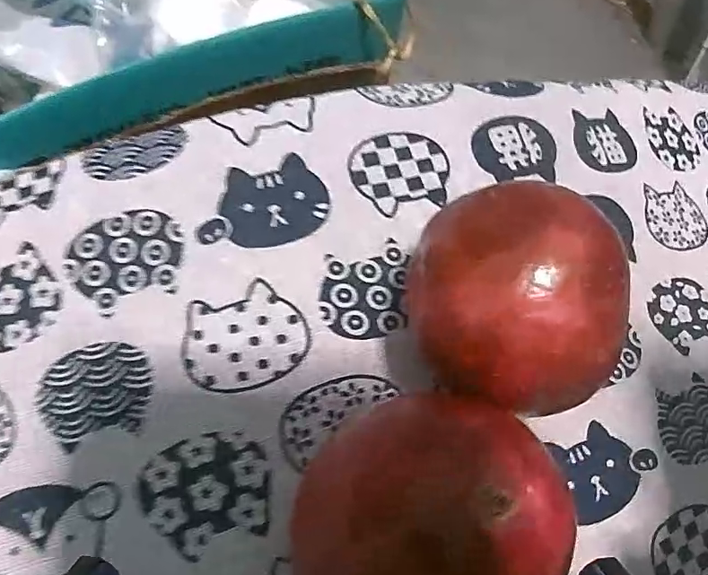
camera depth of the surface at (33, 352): 16.2 centimetres
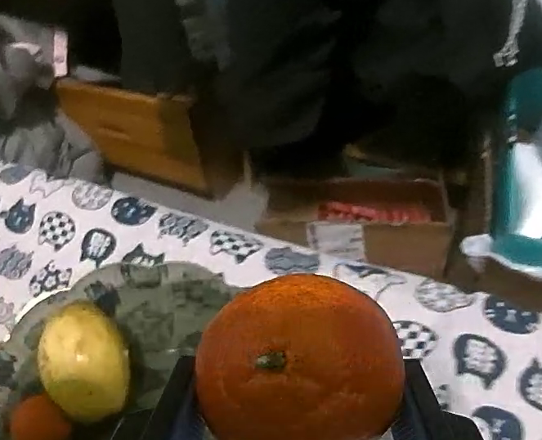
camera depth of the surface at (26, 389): 33.5 centimetres
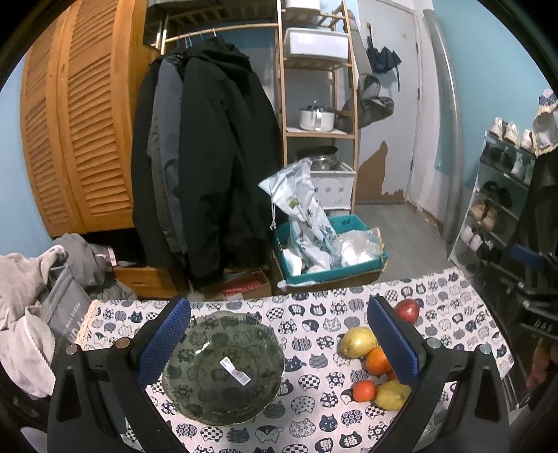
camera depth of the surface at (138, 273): 80.1 centimetres
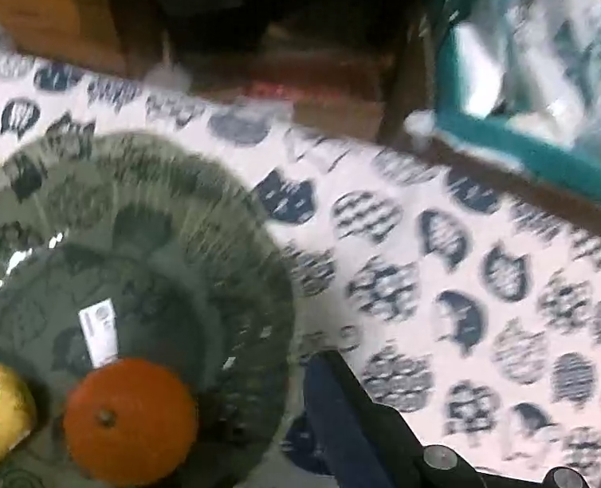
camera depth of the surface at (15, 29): 71.7 centimetres
